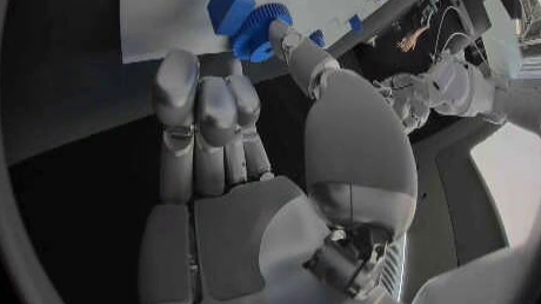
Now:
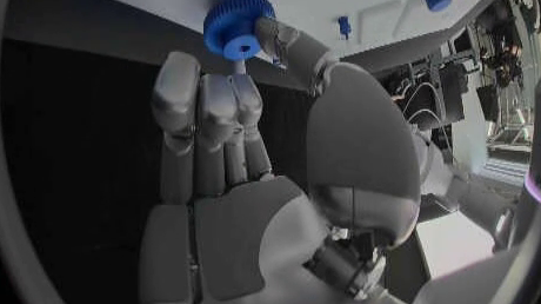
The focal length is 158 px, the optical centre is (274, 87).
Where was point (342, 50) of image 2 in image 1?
[371, 8]
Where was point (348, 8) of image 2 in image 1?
out of view
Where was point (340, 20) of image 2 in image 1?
out of view
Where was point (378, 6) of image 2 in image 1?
out of view
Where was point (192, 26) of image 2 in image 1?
hidden
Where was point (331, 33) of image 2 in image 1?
out of view
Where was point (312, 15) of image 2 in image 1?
out of view
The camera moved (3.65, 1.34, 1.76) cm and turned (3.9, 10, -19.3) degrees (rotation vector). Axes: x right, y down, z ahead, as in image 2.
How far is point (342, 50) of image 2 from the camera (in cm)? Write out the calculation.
Same point in image 1: (371, 8)
Lens distortion: too large to triangulate
Estimated depth ≈ 28.2 cm
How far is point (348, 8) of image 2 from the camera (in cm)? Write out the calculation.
Same point in image 1: out of view, so can't triangulate
Estimated depth ≈ 15.5 cm
